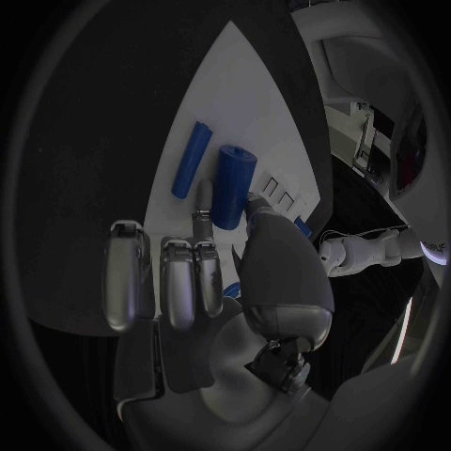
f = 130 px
Checking: how far is the thinner blue peg from my camera right now? No need to be exact. 9 cm
I'd like to know the distance between the thick blue cylinder and the thinner blue peg. No need to be exact. 4 cm
What distance separates the thick blue cylinder from the camera? No need to be exact. 10 cm
